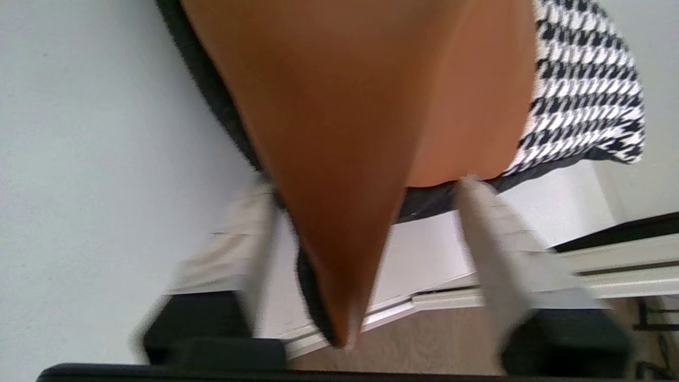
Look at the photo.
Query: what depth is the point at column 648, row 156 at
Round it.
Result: approximately 19 inches
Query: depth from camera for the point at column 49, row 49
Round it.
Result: approximately 6 inches
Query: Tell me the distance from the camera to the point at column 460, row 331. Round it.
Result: approximately 40 inches
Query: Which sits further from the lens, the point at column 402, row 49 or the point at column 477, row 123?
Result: the point at column 477, row 123
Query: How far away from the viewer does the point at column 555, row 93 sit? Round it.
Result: approximately 9 inches
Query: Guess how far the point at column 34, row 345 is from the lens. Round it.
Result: approximately 5 inches
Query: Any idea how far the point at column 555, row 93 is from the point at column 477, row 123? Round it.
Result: approximately 3 inches
